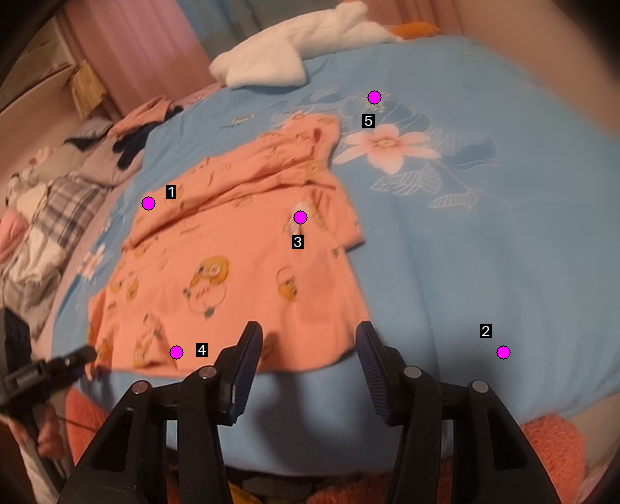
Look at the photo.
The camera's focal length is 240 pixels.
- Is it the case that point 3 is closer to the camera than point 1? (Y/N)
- Y
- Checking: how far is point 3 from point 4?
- 14.7 cm
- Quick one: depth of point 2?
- 8.8 cm
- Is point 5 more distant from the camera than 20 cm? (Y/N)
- Y
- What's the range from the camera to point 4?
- 15.7 cm
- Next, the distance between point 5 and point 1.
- 41.6 cm
